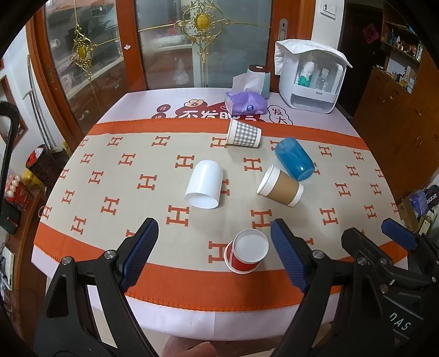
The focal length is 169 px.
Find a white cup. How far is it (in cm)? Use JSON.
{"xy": [204, 184], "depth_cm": 32.6}
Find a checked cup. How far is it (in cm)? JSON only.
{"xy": [243, 134], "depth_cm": 43.4}
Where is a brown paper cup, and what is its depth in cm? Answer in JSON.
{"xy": [280, 185], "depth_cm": 32.2}
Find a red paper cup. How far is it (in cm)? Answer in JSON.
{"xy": [246, 254], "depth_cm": 22.5}
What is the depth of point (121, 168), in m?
0.424
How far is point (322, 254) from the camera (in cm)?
7.0
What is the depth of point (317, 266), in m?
0.064
